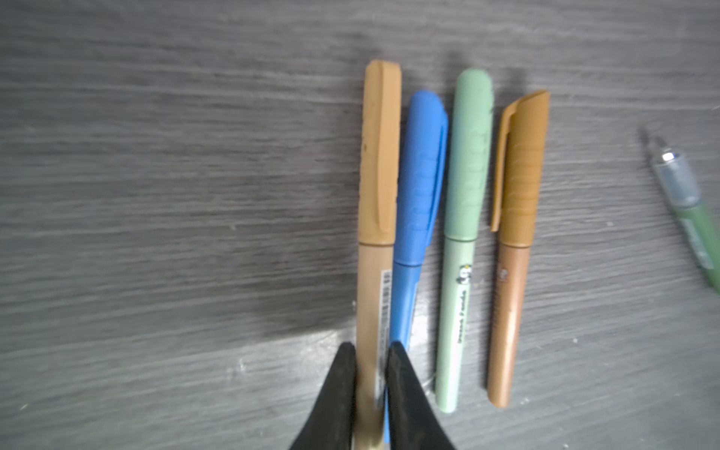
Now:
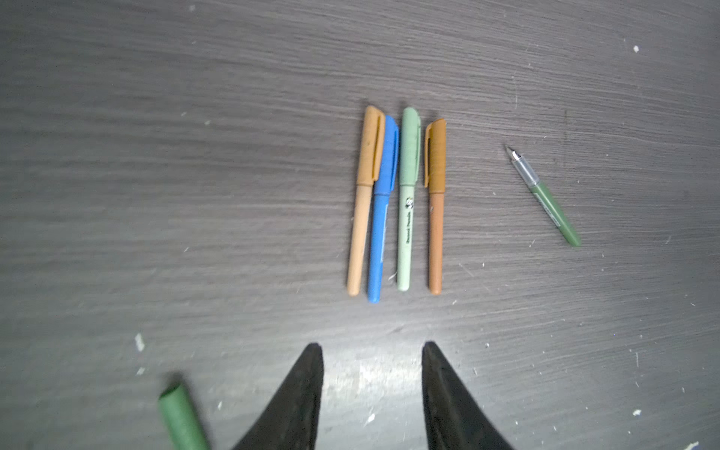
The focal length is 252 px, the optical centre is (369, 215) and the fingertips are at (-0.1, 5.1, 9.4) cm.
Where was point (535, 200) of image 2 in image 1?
[676, 228]
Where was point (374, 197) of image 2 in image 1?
[396, 270]
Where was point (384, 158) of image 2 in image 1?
[414, 192]
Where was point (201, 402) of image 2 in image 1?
out of view
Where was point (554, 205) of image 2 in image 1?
[711, 234]
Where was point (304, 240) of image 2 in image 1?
[263, 354]
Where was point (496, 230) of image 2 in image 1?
[604, 284]
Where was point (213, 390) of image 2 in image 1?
out of view
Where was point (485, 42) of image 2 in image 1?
out of view
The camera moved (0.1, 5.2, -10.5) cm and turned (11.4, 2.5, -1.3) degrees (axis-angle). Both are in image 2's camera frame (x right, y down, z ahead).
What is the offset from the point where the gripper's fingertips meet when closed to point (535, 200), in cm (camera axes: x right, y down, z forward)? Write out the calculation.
Same point in image 1: (676, 228)
Lens distortion: small
Corrected for the turn = (676, 228) rotated by (-11.4, -2.5, 1.3) degrees = (658, 284)
Parallax in x = 658 - 535 = 123 px
Pixels from centre = 658 - 369 = 289 px
Depth = (focal length · move right - pixels from centre · move ahead) / parallax = (252 · 0.1 - 289 · (-10.5)) / 123 = (25.2 - (-3034.5)) / 123 = 3059.7 / 123 = 24.9 cm
Right of the camera ≈ 16.5 cm
Down from the camera ≈ -1.3 cm
Offset = (right, down, depth) - fingertips = (16.5, -1.3, 24.9) - (-0.1, 5.1, 9.4) = (16.6, -6.4, 15.5) cm
Between the fingers? no
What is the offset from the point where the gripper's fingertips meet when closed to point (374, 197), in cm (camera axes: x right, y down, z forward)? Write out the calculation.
Same point in image 1: (396, 270)
Lens distortion: small
Corrected for the turn = (396, 270) rotated by (-11.4, -2.5, 1.3) degrees = (384, 326)
Parallax in y = 326 - 197 = 129 px
Pixels from centre = 326 - 215 = 111 px
Depth = (focal length · move down - pixels from centre · move ahead) / parallax = (252 · 5.2 - 111 · (-10.5)) / 129 = (1310.4 - (-1165.5)) / 129 = 2475.9 / 129 = 19.2 cm
Right of the camera = (x - centre x) · depth / focal length = (374 - 369) · 19.2 / 252 = 0.4 cm
Down from the camera = (y - centre y) · depth / focal length = (197 - 215) · 19.2 / 252 = -1.4 cm
Offset = (right, down, depth) - fingertips = (0.4, -1.4, 19.2) - (-0.1, 5.1, 9.4) = (0.5, -6.5, 9.8) cm
Between the fingers? no
